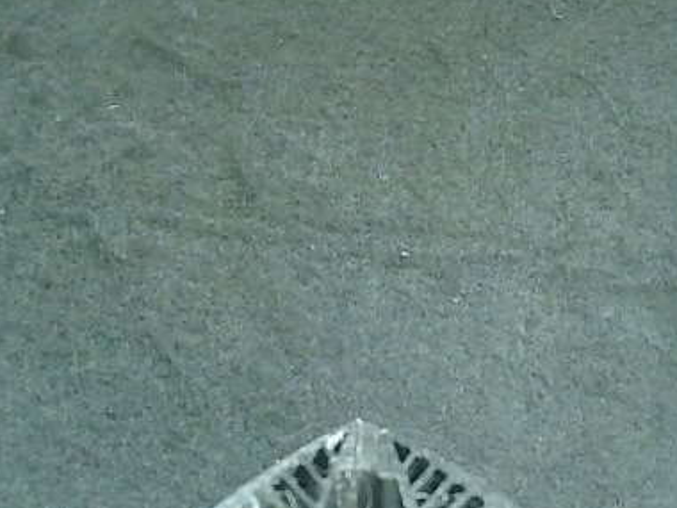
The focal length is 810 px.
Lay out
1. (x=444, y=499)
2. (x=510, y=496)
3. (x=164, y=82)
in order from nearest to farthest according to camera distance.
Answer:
(x=444, y=499), (x=510, y=496), (x=164, y=82)

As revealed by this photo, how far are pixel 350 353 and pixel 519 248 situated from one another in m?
0.046

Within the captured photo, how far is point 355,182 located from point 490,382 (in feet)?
0.191

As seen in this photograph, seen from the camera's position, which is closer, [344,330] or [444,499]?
[444,499]

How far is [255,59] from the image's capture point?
0.213 metres

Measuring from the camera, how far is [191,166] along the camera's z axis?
7.88 inches

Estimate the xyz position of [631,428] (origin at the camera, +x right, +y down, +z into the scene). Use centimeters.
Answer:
(6.2, 3.7, 16.4)

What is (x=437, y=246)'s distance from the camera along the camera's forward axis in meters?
0.186

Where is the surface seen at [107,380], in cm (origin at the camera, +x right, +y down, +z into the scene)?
(-5.0, 2.7, 17.8)

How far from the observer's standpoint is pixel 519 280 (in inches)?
7.10

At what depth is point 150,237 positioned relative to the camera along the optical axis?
192 millimetres

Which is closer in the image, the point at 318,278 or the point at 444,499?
the point at 444,499

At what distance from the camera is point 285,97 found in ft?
0.680

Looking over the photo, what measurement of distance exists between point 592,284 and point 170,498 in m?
0.102

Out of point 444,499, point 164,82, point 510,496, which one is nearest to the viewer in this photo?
point 444,499

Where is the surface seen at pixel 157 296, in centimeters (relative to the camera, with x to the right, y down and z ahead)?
(-4.0, 1.0, 18.6)

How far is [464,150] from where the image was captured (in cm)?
19.7

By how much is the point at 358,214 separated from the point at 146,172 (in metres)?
0.052

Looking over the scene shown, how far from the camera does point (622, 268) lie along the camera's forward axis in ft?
0.590

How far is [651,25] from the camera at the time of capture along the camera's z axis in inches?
8.24

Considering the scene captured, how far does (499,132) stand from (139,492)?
4.58 inches

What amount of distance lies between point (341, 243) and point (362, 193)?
1.4 centimetres
